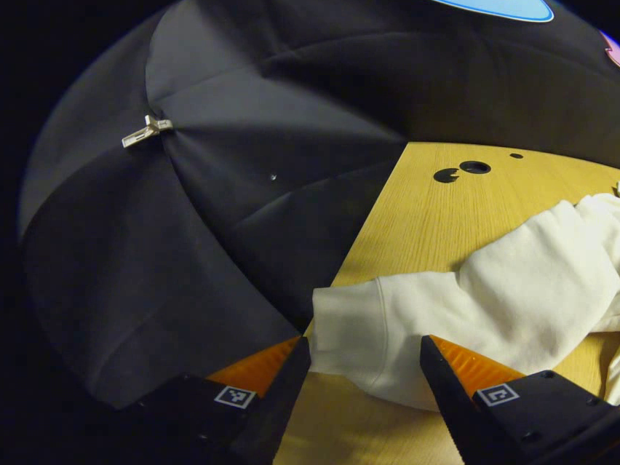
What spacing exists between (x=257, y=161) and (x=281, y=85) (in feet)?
0.601

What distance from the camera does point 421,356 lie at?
4.52 inches

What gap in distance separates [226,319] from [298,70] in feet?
1.924

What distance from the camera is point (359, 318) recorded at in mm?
164

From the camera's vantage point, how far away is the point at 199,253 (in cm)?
43.3

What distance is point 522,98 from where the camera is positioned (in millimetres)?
211

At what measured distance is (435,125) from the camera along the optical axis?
378mm

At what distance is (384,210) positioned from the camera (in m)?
0.287

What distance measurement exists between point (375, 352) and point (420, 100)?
18.03 inches

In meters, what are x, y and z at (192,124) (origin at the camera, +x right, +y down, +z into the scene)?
(-0.247, -0.234, 0.373)

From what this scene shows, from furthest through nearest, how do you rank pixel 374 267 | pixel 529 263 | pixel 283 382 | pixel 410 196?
pixel 410 196, pixel 374 267, pixel 529 263, pixel 283 382

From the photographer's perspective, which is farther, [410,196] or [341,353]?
[410,196]

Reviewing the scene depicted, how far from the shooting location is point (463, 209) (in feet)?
0.771

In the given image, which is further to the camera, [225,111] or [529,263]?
[225,111]

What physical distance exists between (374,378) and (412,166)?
37.0 centimetres

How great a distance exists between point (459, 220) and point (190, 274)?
0.469 m

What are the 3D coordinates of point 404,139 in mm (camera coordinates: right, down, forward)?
(196, -237, 444)

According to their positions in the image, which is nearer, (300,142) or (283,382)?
(283,382)

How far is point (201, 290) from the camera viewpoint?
1.410 ft

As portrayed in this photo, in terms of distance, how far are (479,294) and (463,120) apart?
1.319 ft

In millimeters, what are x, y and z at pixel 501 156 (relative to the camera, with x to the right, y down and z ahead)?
(352, -174, 310)

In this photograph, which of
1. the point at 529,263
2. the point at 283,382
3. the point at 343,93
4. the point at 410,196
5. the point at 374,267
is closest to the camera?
the point at 283,382

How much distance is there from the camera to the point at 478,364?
0.249 feet
